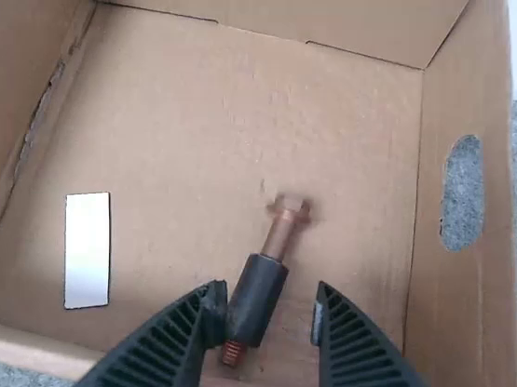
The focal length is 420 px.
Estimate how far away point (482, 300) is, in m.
0.14
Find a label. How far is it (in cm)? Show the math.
Pixel: (88, 249)
Edges: (86, 307), (88, 194)
Apparent span = sqrt((88 - 86)^2 + (307 - 194)^2) = 113 px
True span: about 5.0 cm
Depth = focal length * true span / apparent span = 420 * 5.0 / 113 = 18.6 cm
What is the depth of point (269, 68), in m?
0.22
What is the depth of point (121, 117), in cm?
20.3
